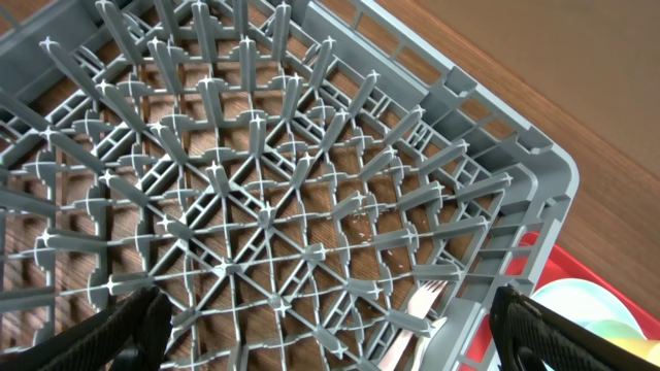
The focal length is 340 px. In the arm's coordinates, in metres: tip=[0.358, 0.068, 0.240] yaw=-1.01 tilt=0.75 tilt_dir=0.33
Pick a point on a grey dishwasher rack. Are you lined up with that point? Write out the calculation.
Grey dishwasher rack: pixel (258, 155)
Where the gripper would land if lowered straight down: (276, 287)
Offset right in the picture ≈ -0.026 m
Offset up in the picture ≈ 0.126 m
Picture right, in the arm's axes = (cos(yaw), sin(yaw)) = (cos(-1.01), sin(-1.01)) = (0.532, -0.847)
Picture up, in the arm's axes = (-sin(yaw), cos(yaw)) = (0.847, 0.532)
Move = offset right × picture right + offset up × picture up = -0.026 × (0.532, -0.847) + 0.126 × (0.847, 0.532) = (0.093, 0.089) m
Goal = tip + move = (0.358, 0.068) + (0.093, 0.089) = (0.451, 0.157) m
Distance to move = √(0.093² + 0.089²) = 0.129 m
Lined up (within 0.02 m)? 0.129 ≥ 0.02, so no
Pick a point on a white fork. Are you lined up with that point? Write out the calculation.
White fork: pixel (419, 302)
Where the gripper would land if lowered straight down: (276, 287)
Offset right in the picture ≈ 0.139 m
Offset up in the picture ≈ -0.014 m
Picture right, in the arm's axes = (cos(yaw), sin(yaw)) = (cos(-1.01), sin(-1.01)) = (0.532, -0.847)
Picture up, in the arm's axes = (-sin(yaw), cos(yaw)) = (0.847, 0.532)
Move = offset right × picture right + offset up × picture up = 0.139 × (0.532, -0.847) + (-0.014) × (0.847, 0.532) = (0.062, -0.125) m
Goal = tip + move = (0.358, 0.068) + (0.062, -0.125) = (0.420, -0.057) m
Distance to move = √(0.062² + (-0.125)²) = 0.140 m
Lined up (within 0.02 m)? 0.140 ≥ 0.02, so no
